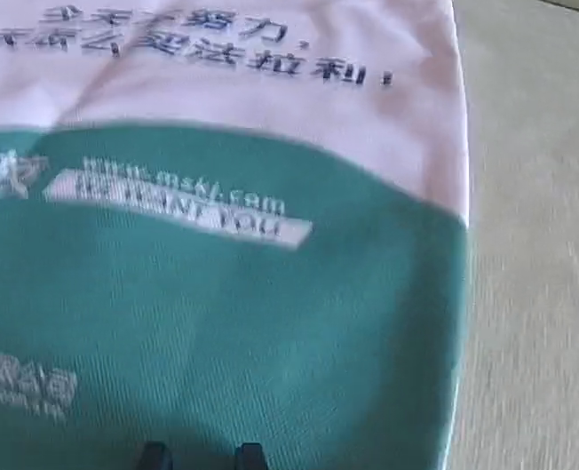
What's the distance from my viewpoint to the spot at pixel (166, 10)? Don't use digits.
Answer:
Thirty-seven centimetres
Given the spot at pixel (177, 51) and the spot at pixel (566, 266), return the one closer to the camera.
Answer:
The spot at pixel (566, 266)
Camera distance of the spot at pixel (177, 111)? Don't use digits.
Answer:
Twenty-seven centimetres
